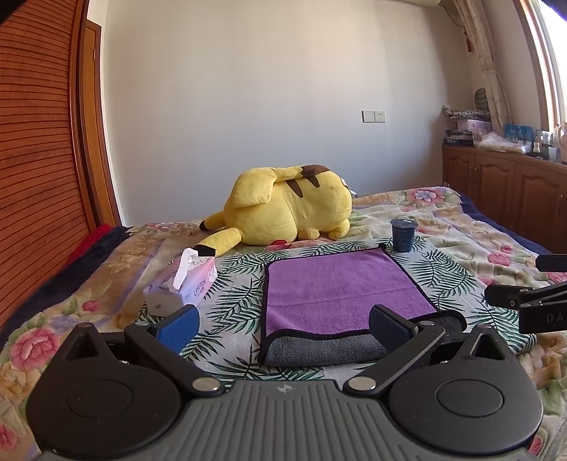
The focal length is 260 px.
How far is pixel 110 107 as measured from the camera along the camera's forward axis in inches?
54.35

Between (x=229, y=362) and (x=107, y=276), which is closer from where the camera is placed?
(x=229, y=362)

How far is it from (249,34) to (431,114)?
4.536ft

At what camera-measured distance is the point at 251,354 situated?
336 millimetres

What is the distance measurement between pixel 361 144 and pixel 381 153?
161 mm

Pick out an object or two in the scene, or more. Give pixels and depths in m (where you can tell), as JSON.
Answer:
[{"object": "dark blue cup", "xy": [403, 234], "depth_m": 0.563}, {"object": "yellow plush toy", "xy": [287, 209], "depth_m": 0.728}, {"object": "purple towel", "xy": [337, 284], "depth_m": 0.477}, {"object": "wooden wardrobe", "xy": [39, 159]}, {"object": "tissue box", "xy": [184, 287], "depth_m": 0.415}]

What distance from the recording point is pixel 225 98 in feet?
4.803

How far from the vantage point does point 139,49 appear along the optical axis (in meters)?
1.241

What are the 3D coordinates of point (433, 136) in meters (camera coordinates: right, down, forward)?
(1.081, -0.802, 1.606)

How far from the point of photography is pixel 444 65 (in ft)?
4.546

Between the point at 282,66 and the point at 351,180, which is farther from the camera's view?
the point at 351,180

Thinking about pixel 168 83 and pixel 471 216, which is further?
pixel 168 83

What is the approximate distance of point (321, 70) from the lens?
4.690 feet

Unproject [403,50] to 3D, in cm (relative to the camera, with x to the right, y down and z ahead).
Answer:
(83.8, -139.8, 136.1)

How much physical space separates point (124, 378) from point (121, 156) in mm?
1974

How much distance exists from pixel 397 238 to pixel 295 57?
1.456m

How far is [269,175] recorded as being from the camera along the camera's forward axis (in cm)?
72.0

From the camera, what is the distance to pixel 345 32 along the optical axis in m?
1.319
